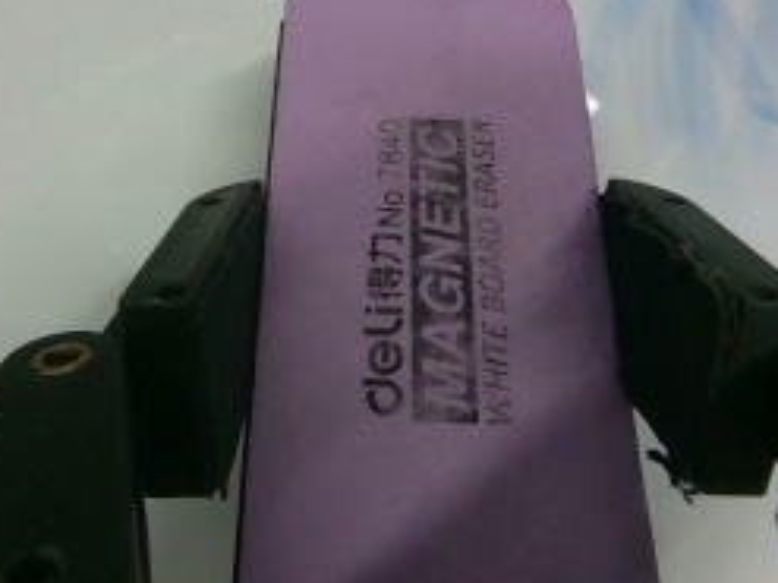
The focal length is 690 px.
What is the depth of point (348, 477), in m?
0.076
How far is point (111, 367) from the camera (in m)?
0.065
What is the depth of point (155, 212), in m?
0.136
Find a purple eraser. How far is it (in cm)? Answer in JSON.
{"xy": [445, 474], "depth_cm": 7.7}
